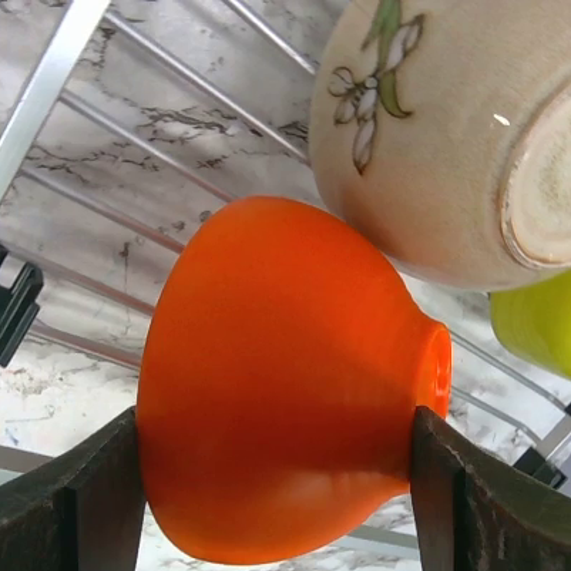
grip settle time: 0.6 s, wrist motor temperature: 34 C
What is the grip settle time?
The grip settle time is 0.6 s.
For a 4 inches opening, is the orange bowl located at column 276, row 386 narrow enough? Write 1 for yes and 0 for no.
1
Straight-line distance, the beige flowered bowl located at column 460, row 143 to the orange bowl located at column 276, row 386 (inches)?
3.0
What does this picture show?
It shows a close view from above of dishes on a wire rack, with one of them between two dark gripper fingers.
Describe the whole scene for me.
A gripper with dark fingers is holding an orange bowl over a metal wire rack. Next to it is a beige bowl with a painted flower, and part of a bright green object shows at the right edge. A white surface with dark marbled veins lies beneath the rack.
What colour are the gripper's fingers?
The gripper's fingers are black.
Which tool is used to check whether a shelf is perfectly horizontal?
A spirit level
